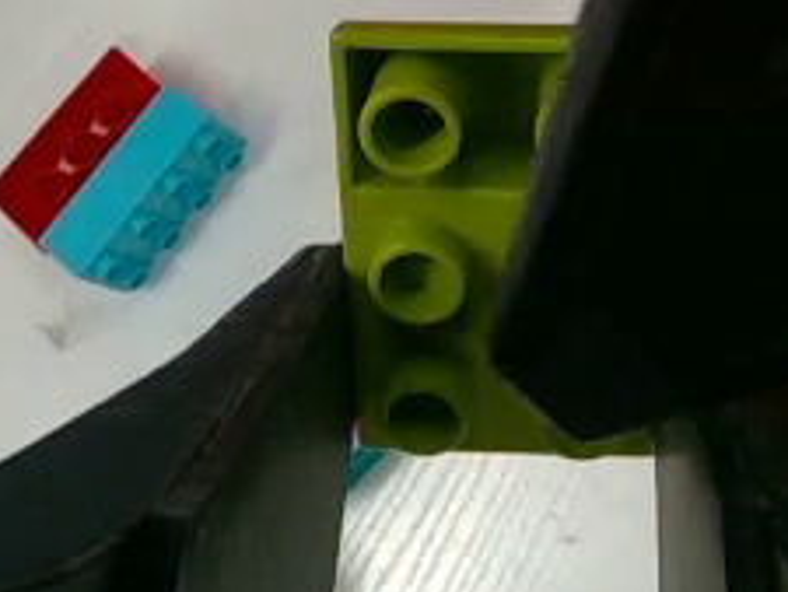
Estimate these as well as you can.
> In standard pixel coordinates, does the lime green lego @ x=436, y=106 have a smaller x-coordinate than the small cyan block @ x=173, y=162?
No
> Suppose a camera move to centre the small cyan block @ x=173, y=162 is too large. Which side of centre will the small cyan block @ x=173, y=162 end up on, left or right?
Right
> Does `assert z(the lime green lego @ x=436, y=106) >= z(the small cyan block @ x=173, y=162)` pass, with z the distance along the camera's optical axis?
No
